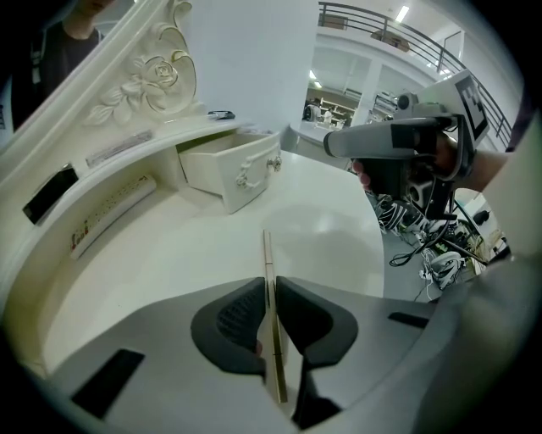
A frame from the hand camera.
* **the surface at (266, 204) depth estimate:** 18.7 cm
* **camera proximity the surface at (360, 261) vs the surface at (166, 122):** The surface at (360, 261)
* **distance from camera to the surface at (237, 224):** 15.6 cm
* **range the surface at (299, 118) to the surface at (360, 261):** 146.0 cm
